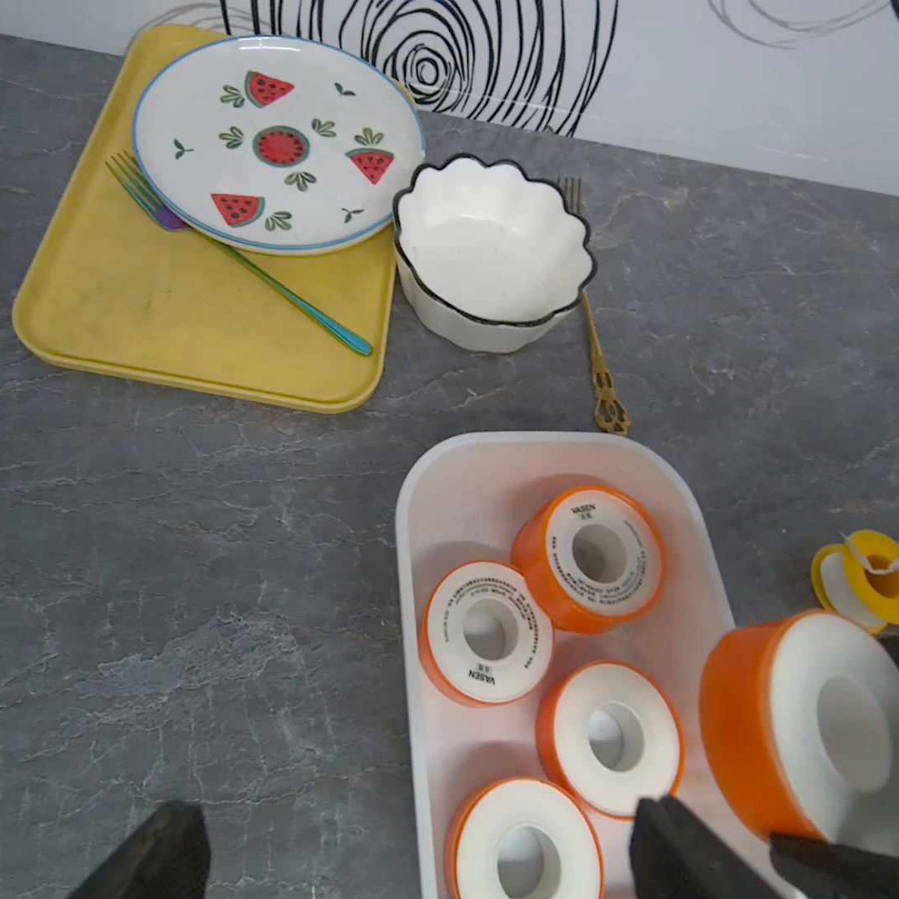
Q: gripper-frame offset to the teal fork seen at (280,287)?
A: It needs 0.092 metres left, 0.040 metres up and 0.337 metres forward.
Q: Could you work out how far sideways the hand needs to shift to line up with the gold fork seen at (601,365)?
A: 0.133 metres right, roughly.
